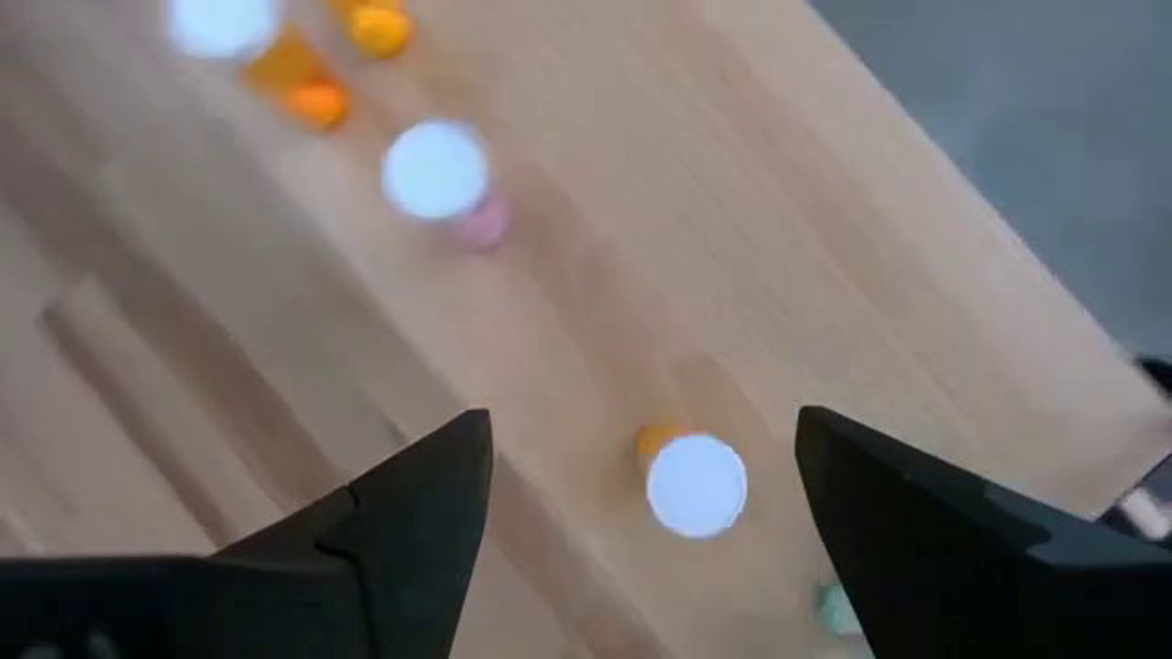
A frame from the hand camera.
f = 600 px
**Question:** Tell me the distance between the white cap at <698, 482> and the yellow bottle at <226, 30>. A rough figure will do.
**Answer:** 18 centimetres

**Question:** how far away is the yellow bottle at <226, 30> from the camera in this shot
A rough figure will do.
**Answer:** 16 centimetres

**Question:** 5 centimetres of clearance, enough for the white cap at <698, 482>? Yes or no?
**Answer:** yes

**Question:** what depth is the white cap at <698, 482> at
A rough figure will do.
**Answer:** 15 centimetres

